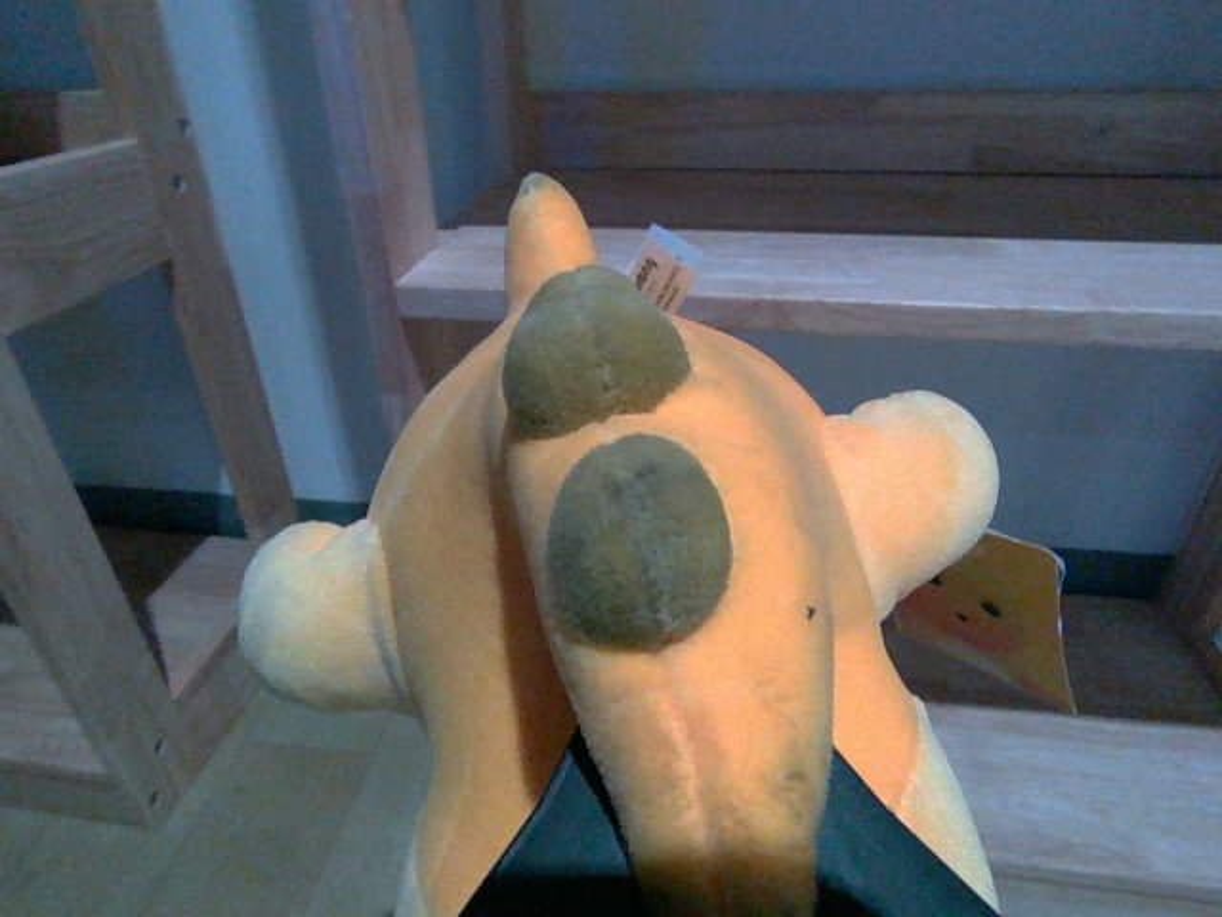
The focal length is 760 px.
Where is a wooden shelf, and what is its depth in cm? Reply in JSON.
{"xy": [955, 287], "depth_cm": 35.9}
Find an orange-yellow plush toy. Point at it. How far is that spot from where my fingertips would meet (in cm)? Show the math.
Where the fingertips would meet: pixel (671, 637), depth ≈ 10.0 cm
Orange-yellow plush toy: pixel (650, 575), depth ≈ 6.3 cm
Ahead = object depth − fingertip depth = 6.3 − 10.0 = -3.7 cm
Right of the fingertips ≈ -0.5 cm
Down from the fingertips ≈ -1.3 cm
Total distance = √(ahead² + right² + down²) = √((-3.7)² + (-0.5)² + (-1.3)²) = 4.0 cm
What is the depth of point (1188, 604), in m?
0.71
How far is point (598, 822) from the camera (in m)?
0.07
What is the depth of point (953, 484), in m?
0.16
